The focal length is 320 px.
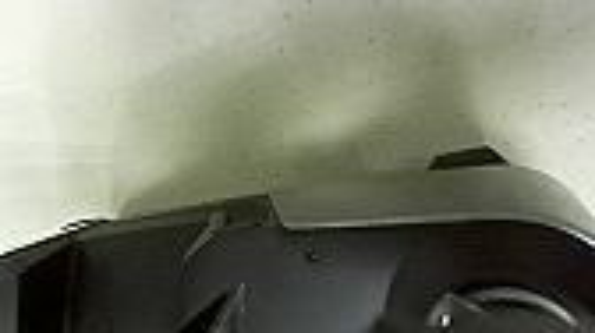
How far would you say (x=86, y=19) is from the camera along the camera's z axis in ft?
2.076

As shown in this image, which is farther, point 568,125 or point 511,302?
point 568,125

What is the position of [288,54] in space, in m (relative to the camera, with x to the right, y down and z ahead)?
(-0.012, -0.164, 0.470)

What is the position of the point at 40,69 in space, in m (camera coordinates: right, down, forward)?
(-0.555, -0.212, 0.692)

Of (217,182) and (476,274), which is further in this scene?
(217,182)

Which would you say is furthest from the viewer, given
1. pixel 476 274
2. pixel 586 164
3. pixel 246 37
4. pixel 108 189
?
pixel 108 189

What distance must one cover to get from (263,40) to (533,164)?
389 millimetres

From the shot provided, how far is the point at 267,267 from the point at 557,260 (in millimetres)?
136

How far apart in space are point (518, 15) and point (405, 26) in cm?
12.2

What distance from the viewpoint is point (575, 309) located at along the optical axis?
125mm

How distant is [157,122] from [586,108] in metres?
0.598

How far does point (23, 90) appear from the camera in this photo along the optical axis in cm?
71.6

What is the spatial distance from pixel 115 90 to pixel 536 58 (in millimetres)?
659

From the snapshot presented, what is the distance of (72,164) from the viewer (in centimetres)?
65.3

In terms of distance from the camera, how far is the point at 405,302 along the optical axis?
0.496 feet

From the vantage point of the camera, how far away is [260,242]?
0.189 meters

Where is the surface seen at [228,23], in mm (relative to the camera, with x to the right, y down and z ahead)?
(-109, -228, 508)

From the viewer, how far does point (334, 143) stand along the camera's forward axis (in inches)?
17.68

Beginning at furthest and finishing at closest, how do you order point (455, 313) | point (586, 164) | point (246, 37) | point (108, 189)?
point (108, 189) > point (246, 37) > point (586, 164) > point (455, 313)

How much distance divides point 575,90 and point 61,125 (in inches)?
33.50

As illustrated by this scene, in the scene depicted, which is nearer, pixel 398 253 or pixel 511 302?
pixel 511 302

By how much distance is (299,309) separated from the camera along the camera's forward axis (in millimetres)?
174

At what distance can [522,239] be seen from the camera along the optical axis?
0.445 ft
